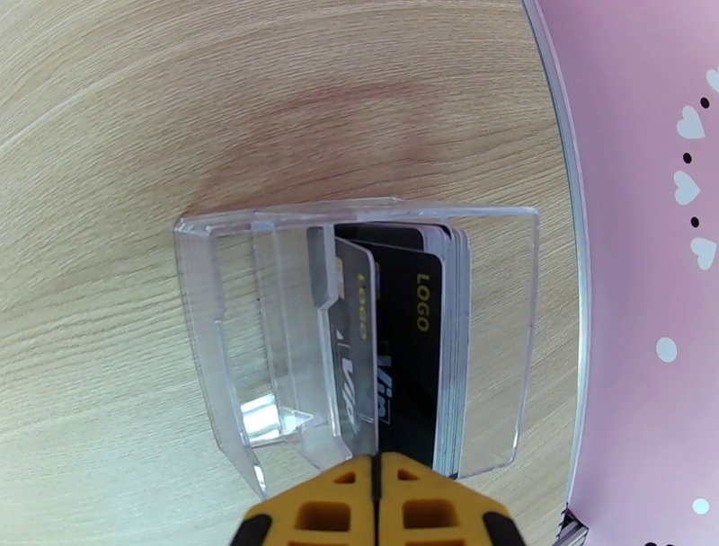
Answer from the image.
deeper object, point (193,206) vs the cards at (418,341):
Point (193,206)
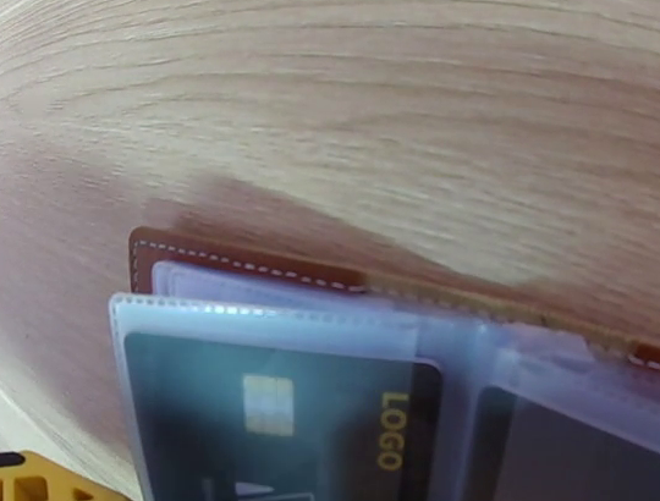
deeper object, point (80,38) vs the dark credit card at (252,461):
Point (80,38)
